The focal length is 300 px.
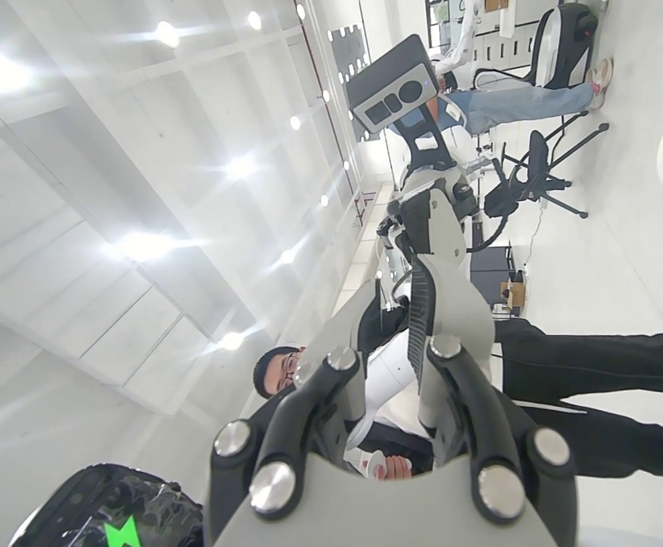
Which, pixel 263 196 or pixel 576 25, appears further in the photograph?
pixel 263 196

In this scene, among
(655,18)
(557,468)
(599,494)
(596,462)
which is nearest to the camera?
(557,468)

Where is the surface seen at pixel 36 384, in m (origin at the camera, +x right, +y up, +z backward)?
(-2.580, -1.008, -3.276)

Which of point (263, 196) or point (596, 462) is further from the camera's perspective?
point (263, 196)

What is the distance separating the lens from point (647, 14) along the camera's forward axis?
1.268 metres

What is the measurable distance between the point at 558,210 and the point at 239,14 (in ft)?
15.328

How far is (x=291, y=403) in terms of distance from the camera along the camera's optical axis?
0.077 m

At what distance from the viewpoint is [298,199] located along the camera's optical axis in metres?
5.191

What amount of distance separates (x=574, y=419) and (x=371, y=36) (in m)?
6.636

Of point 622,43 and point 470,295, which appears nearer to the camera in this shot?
point 470,295

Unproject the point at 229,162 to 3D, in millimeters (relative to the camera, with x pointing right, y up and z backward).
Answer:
(-1239, 1423, -4185)

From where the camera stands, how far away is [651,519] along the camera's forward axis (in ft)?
3.617

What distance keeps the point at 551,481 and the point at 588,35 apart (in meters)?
2.995

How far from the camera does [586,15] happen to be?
1.768 meters

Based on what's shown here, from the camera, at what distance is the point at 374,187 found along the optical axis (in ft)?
23.017

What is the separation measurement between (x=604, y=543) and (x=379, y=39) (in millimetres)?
6826

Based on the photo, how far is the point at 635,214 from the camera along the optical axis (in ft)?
4.586

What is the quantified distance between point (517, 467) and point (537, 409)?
0.812 meters

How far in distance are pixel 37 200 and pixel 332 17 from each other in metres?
5.201

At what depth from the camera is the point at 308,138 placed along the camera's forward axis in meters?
5.324

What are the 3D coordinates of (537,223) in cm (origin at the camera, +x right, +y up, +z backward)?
(266.8, 65.0, -340.8)

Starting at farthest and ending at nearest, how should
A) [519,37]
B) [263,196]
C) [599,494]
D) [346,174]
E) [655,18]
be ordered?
[346,174], [263,196], [519,37], [599,494], [655,18]

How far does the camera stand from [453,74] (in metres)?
2.389
